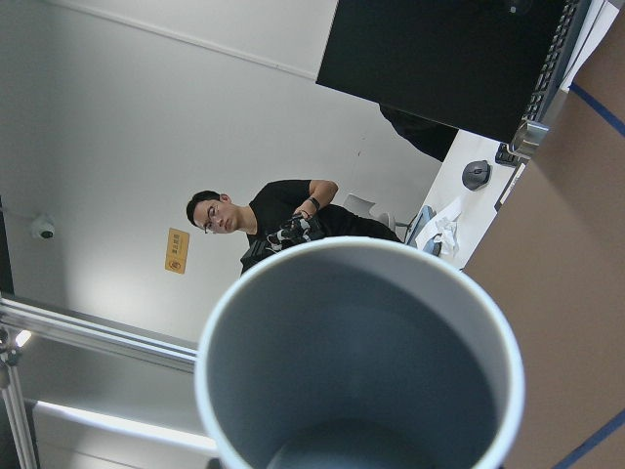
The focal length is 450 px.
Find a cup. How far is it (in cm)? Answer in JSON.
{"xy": [353, 352], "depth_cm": 15.4}
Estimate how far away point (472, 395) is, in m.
0.121
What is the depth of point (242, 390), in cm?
12.5
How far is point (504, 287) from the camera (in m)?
0.663
